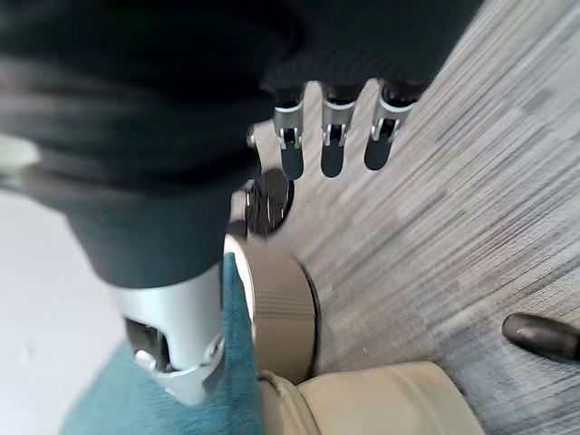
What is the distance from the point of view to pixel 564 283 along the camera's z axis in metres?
0.489

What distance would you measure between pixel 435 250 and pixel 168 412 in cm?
63.1

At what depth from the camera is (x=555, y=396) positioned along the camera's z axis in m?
0.464

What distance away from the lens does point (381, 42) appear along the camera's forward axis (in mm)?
61

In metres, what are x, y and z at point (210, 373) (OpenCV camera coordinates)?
(-0.023, 0.050, 0.101)

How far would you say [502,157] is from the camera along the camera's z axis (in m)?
0.597

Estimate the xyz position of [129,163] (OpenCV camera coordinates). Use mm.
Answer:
(-23, -11, 45)

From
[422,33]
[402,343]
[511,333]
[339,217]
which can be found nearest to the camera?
[422,33]

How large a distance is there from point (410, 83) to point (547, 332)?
0.614 metres

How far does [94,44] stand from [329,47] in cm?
4.4

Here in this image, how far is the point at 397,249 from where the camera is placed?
2.393 ft

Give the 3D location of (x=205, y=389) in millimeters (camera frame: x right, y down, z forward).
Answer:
(-26, 58, 105)

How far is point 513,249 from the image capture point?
55.3 centimetres

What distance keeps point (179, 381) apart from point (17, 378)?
108.5 centimetres

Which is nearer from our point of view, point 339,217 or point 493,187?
point 493,187

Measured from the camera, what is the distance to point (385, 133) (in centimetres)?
15.1

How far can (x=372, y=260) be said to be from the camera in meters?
0.775

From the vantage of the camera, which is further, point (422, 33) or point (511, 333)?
point (511, 333)

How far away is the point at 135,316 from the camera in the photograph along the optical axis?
7.1cm

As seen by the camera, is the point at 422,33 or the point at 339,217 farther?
the point at 339,217

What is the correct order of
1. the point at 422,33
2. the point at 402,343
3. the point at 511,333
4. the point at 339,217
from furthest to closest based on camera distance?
the point at 339,217 > the point at 402,343 > the point at 511,333 > the point at 422,33

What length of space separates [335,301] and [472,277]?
1.158ft

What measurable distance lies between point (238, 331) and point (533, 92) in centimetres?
73.6
